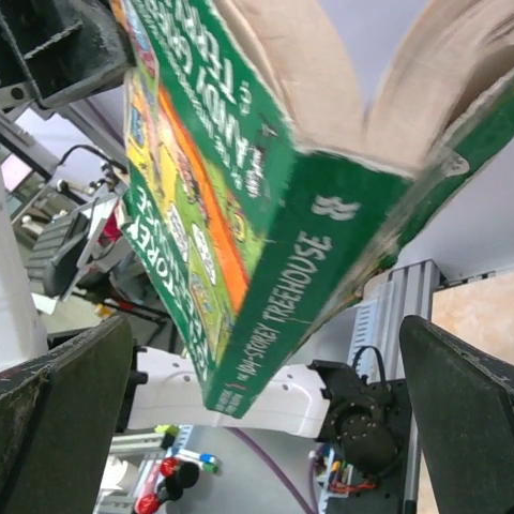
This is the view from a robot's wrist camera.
Straight-line range from the fingertips to the thick book: 8.0 centimetres.
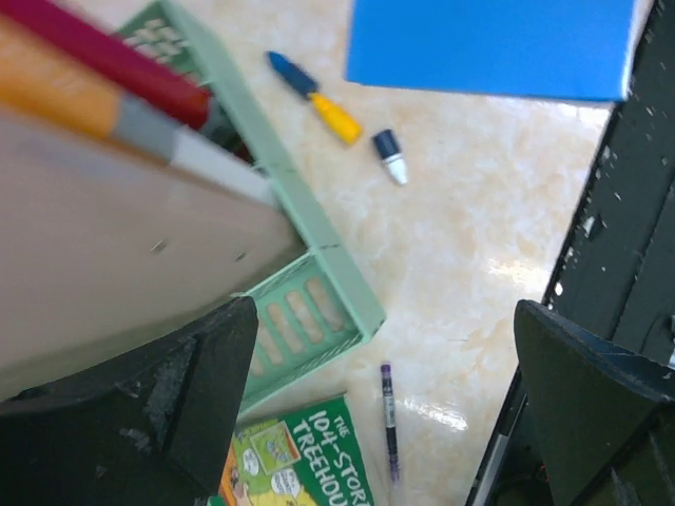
Straight-line range from the fingertips to the thick book @ 294,466: 33.9 centimetres.
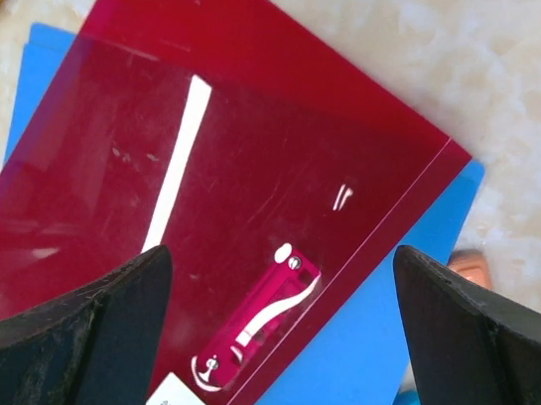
Straight-line range from the fingertips to the blue folder: 16.5 centimetres.
